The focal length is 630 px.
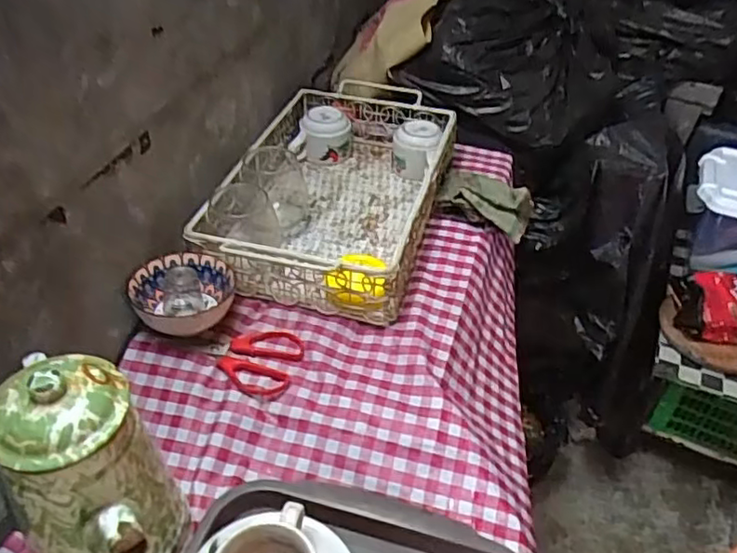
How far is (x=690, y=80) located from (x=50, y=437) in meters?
1.408

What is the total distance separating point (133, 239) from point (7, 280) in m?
0.165

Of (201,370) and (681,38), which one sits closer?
(201,370)

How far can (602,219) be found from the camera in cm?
103.0

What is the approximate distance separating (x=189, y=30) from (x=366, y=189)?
32.9 centimetres

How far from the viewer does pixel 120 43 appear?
0.564 meters

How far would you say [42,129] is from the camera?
1.626 ft

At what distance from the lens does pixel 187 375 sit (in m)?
0.652

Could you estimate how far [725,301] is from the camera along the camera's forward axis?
116.3 centimetres

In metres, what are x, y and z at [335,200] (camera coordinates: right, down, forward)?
(-0.046, -0.105, 0.874)

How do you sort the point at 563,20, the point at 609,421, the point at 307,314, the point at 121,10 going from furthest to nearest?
the point at 609,421 → the point at 563,20 → the point at 307,314 → the point at 121,10

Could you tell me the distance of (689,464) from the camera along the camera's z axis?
142.5cm

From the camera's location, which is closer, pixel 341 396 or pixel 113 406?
pixel 113 406

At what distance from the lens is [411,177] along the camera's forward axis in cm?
91.3

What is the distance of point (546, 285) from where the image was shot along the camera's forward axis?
1159 millimetres

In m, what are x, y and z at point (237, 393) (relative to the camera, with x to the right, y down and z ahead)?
(-0.132, 0.118, 0.638)

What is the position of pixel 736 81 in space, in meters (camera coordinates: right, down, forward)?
(0.814, -0.431, 1.400)

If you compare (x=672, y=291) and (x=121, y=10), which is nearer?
(x=121, y=10)

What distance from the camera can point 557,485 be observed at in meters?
1.360

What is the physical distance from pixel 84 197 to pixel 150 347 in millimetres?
178

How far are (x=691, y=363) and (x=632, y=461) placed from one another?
39.2 centimetres

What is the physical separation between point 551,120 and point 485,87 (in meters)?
0.144

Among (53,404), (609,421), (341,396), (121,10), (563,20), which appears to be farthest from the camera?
(609,421)
